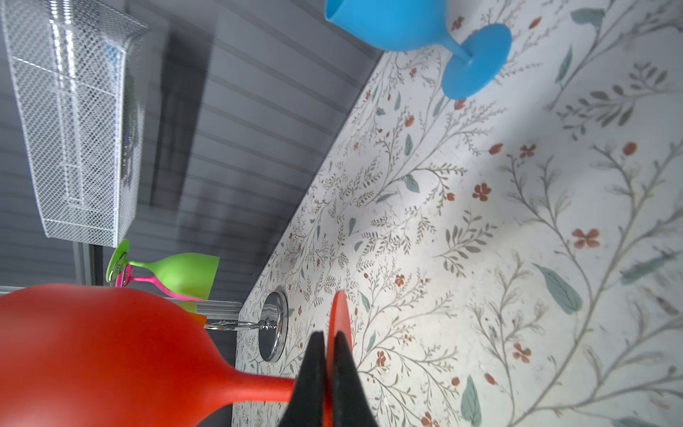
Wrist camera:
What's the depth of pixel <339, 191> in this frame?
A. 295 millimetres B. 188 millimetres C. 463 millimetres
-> C.
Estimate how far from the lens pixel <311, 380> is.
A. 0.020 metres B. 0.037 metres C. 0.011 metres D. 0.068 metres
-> D.
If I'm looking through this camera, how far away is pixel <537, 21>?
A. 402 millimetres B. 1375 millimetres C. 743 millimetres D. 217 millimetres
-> D.
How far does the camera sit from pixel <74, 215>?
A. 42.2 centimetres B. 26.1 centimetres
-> A.
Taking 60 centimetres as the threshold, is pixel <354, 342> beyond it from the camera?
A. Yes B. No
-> B.
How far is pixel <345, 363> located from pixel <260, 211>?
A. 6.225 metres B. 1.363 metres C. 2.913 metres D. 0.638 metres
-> D.
